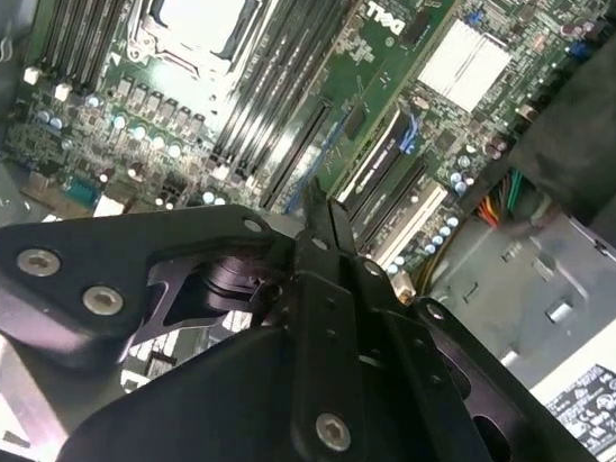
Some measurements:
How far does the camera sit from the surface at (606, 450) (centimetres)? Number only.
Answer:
25
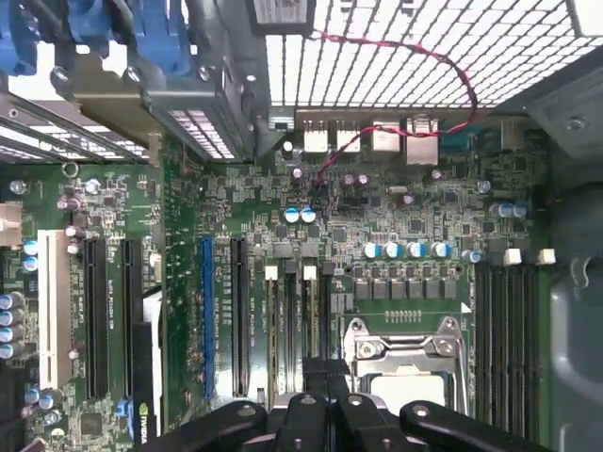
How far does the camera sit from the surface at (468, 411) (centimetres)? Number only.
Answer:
22
